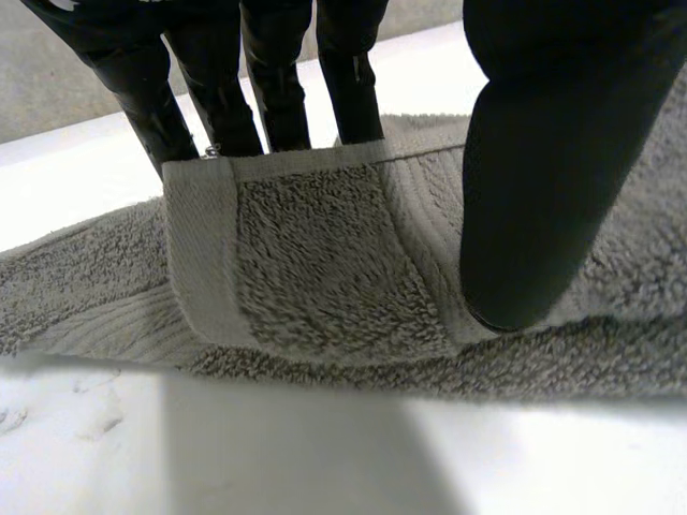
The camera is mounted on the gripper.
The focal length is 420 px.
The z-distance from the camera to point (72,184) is 39.3 centimeters.
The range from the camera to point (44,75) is 56.2 centimeters.
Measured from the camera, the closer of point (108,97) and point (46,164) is point (46,164).
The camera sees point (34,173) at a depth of 44.3 centimeters.
